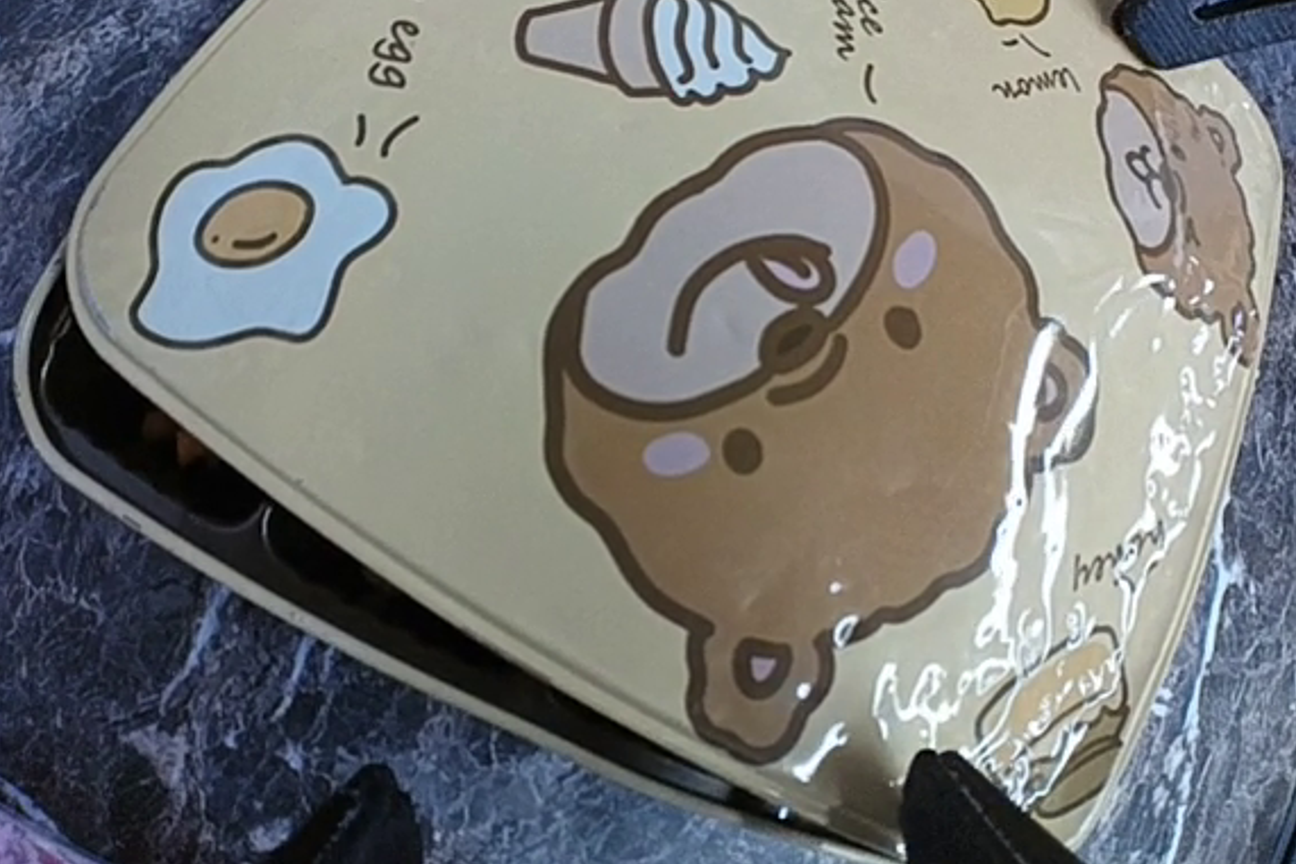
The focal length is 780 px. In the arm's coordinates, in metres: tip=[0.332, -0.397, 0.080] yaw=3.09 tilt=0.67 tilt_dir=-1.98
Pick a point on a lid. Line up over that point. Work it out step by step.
Lid: pixel (688, 298)
Spot straight below the gripper: (658, 797)
Error right in the picture: about 0.003 m
Error up in the picture: about 0.066 m
Picture right, in the arm's axes = (cos(yaw), sin(yaw)) = (cos(3.09), sin(3.09)) = (-0.999, 0.052)
Picture up, in the arm's axes = (-sin(yaw), cos(yaw)) = (-0.052, -0.999)
Move = error right * picture right + error up * picture up = 0.003 * (-0.999, 0.052) + 0.066 * (-0.052, -0.999) = (-0.006, -0.066) m
Goal = tip + move = (0.332, -0.397) + (-0.006, -0.066) = (0.326, -0.463) m
Length of the move = sqrt((-0.006)^2 + (-0.066)^2) = 0.066 m
Lined up already (within 0.02 m)? 0.066 >= 0.02, so no
